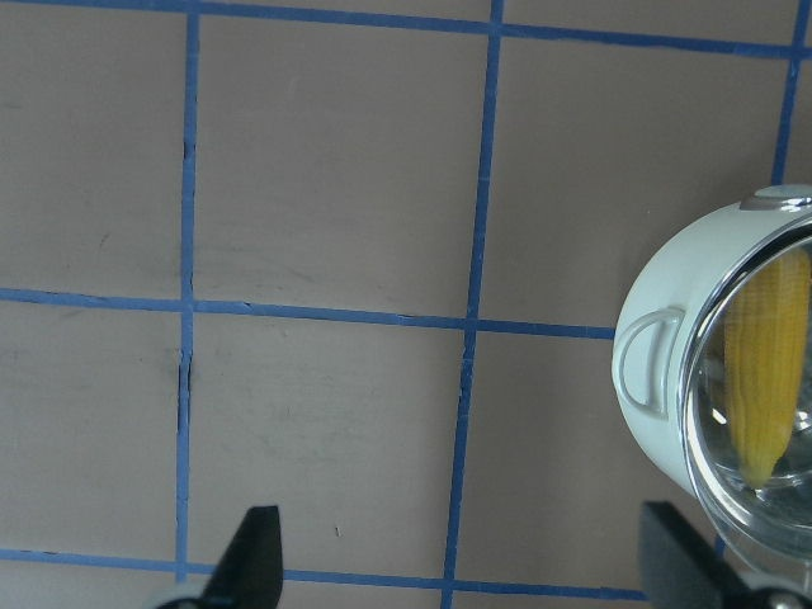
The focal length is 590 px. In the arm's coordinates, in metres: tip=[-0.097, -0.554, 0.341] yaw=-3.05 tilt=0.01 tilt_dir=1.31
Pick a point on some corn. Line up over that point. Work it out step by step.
Corn: at (768, 314)
Spot straight below the gripper: (426, 327)
Error right in the picture ≈ 0.233 m
Error up in the picture ≈ 0.022 m
Picture right, in the arm's axes = (cos(yaw), sin(yaw)) = (cos(-3.05), sin(-3.05)) = (-0.996, -0.091)
Picture up, in the arm's axes = (-sin(yaw), cos(yaw)) = (0.091, -0.996)
Move = error right * picture right + error up * picture up = 0.233 * (-0.996, -0.091) + 0.022 * (0.091, -0.996) = (-0.230, -0.043) m
Target = tip + move = (-0.097, -0.554) + (-0.230, -0.043) = (-0.327, -0.597) m
Length of the move = sqrt((-0.230)^2 + (-0.043)^2) = 0.234 m
Lined up already (within 0.02 m)? 0.234 >= 0.02, so no
